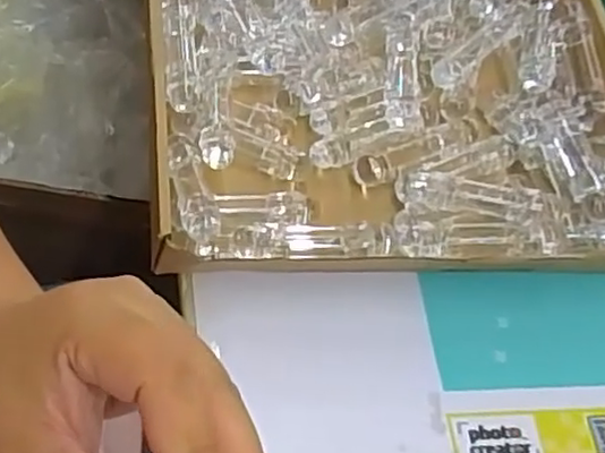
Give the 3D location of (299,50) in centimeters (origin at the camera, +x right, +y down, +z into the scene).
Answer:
(-0.4, -12.5, 50.8)

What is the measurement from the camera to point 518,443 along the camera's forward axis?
463 mm

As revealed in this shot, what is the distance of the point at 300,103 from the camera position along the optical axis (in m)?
0.506

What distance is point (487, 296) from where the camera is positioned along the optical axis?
497mm

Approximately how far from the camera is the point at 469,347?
1.576 feet

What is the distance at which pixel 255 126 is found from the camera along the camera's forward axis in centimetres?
48.5

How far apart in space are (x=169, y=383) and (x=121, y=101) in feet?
1.998

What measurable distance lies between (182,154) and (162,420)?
302mm

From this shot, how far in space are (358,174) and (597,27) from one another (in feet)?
0.648

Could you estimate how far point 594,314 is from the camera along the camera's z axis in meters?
0.510

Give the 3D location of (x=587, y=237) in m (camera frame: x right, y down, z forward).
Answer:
(0.167, 0.004, 0.491)

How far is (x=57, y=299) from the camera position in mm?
216

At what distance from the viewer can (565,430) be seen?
18.64 inches

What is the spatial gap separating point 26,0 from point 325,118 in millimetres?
476

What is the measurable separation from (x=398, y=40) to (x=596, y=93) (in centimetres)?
13.2

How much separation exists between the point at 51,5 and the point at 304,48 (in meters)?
0.439

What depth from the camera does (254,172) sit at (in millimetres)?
486

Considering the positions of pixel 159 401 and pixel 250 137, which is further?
pixel 250 137

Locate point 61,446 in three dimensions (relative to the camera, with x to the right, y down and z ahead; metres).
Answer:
(-0.072, 0.065, 0.209)
